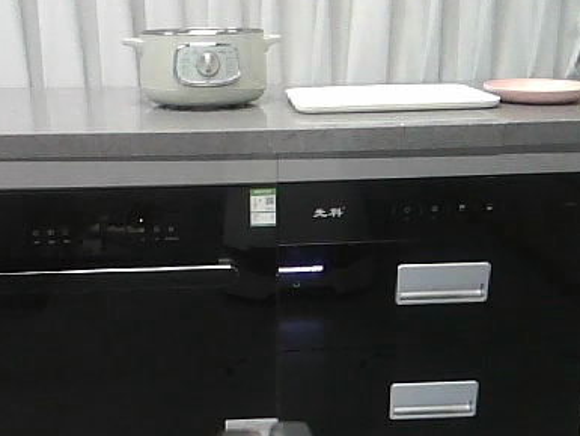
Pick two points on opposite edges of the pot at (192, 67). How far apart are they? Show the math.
Physical size ~ 23.8 cm
Opposite edges: (139, 67), (265, 67)
Size in pixels = 265 - 139 = 126 px
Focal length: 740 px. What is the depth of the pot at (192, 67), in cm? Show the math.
Distance = focal length * physical size / size in pixels = 740 * 23.8 / 126 = 139.8 cm
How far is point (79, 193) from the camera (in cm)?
122.2
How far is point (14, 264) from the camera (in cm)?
125.8
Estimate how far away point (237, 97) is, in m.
1.407
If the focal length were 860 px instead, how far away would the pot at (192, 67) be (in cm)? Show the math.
Distance = focal length * physical size / size in pixels = 860 * 23.8 / 126 = 162.4 cm
